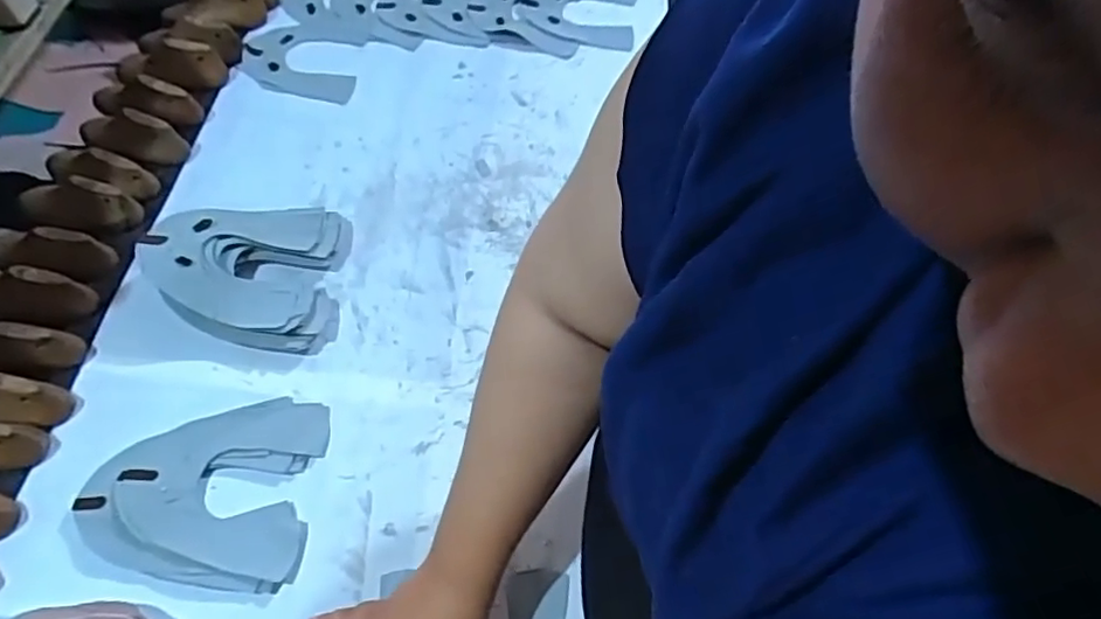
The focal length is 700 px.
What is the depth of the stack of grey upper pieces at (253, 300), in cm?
72.2
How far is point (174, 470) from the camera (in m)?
0.619
